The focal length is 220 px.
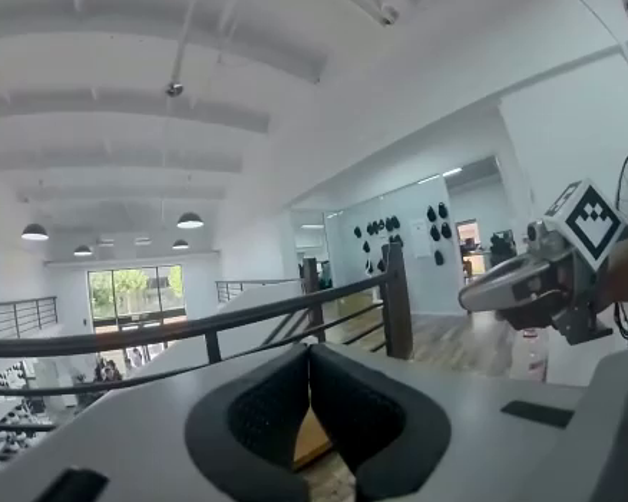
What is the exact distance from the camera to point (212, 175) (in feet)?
15.977

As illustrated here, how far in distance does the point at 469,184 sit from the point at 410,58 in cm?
532.4

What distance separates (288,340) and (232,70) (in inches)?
124.92

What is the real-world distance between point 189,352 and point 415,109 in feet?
10.815

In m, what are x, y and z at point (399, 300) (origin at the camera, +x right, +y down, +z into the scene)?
(0.795, 0.465, 1.936)

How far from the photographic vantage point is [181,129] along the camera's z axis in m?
3.095

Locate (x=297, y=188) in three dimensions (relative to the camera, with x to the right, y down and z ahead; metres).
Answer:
(-0.245, -0.940, 3.159)

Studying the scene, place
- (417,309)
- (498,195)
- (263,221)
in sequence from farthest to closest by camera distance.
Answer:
1. (498,195)
2. (263,221)
3. (417,309)

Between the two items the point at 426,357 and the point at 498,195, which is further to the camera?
the point at 498,195

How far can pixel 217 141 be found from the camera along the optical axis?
12.198 ft

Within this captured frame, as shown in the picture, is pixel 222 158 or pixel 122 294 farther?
pixel 122 294

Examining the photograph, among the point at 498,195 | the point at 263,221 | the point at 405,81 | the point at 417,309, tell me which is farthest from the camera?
the point at 498,195

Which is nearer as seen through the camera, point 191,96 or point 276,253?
point 191,96

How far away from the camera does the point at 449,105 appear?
4.610ft

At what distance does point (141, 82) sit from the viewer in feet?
6.218

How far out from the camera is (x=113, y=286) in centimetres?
499.9

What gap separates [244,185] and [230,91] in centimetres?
227.1

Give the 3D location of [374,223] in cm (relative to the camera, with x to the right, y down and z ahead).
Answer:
(127.0, -57.6, 439.4)

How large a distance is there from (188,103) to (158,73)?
727 mm

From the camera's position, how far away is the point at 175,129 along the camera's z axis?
3.036 m

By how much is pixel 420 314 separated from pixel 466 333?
128.6 cm

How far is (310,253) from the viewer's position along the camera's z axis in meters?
5.015

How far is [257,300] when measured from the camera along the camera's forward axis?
267.7cm
